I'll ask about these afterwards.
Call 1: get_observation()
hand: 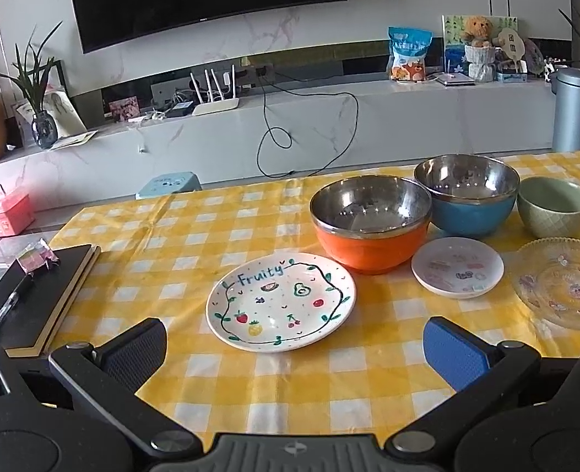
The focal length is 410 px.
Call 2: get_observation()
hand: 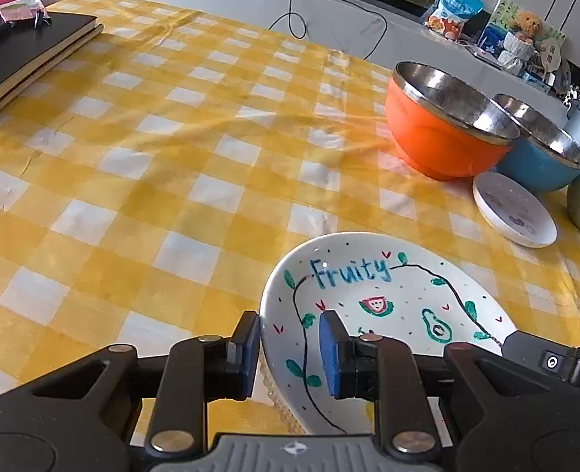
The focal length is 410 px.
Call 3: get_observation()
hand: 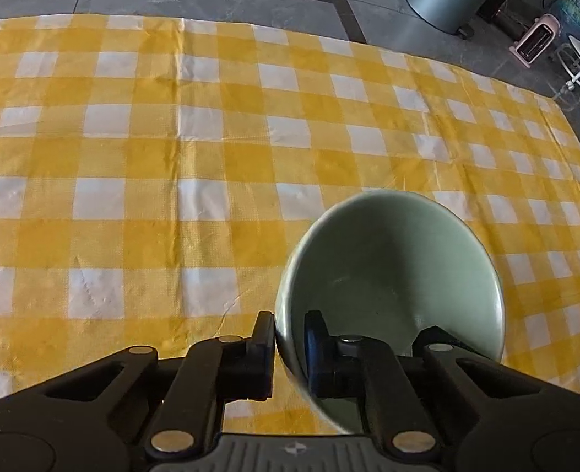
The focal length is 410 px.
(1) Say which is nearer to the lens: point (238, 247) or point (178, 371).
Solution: point (178, 371)
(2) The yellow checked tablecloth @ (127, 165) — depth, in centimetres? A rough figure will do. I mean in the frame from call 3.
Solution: 22
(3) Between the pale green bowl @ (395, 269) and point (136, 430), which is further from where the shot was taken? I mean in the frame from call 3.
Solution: pale green bowl @ (395, 269)
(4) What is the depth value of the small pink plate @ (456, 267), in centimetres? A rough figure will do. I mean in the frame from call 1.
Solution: 39
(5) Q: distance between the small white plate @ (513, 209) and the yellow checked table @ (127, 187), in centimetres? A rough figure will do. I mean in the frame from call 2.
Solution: 32
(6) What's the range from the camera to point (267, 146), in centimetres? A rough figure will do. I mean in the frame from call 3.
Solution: 26
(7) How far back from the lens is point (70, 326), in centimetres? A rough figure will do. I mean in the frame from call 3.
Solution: 18
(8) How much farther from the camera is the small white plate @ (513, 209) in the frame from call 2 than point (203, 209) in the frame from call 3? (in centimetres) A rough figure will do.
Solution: 11
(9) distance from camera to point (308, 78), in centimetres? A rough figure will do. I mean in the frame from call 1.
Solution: 169
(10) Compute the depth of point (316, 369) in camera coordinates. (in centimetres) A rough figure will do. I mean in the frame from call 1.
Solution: 31
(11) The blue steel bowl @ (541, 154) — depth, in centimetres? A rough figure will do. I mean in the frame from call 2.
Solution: 32
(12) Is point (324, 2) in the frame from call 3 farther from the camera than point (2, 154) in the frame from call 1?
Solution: no
